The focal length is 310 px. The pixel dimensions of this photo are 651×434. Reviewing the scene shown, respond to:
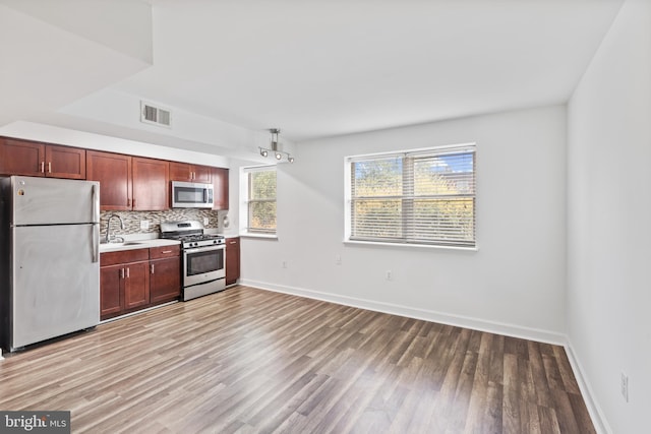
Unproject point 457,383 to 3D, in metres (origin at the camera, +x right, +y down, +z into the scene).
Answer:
(1.06, 1.35, 2.51)

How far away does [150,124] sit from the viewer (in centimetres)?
307

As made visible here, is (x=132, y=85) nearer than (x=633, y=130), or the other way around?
(x=633, y=130)

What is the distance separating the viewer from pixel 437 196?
3934 millimetres

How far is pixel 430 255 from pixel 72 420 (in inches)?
143

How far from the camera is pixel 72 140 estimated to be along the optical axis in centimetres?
361

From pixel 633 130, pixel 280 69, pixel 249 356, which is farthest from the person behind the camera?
pixel 249 356

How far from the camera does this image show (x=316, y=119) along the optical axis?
3723 mm

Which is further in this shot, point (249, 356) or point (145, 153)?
point (145, 153)

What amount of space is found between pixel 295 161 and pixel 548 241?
3.54 metres

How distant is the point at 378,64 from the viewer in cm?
232

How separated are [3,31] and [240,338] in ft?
9.73

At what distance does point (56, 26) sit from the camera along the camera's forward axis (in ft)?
4.36

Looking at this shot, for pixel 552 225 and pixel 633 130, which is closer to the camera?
pixel 633 130

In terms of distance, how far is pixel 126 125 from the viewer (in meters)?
2.90

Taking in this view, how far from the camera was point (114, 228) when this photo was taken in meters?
4.49

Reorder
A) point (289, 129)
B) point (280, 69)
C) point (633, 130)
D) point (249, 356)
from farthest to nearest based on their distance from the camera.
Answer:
1. point (289, 129)
2. point (249, 356)
3. point (280, 69)
4. point (633, 130)

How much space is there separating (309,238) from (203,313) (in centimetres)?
185

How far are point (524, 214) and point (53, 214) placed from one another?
4993 mm

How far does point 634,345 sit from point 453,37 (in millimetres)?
1934

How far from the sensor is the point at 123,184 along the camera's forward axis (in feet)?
14.1

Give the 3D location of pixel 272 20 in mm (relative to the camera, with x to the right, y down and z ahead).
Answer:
(-303, -1116, 1771)

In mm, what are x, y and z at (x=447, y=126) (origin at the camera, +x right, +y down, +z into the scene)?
(1474, -1098, 3781)
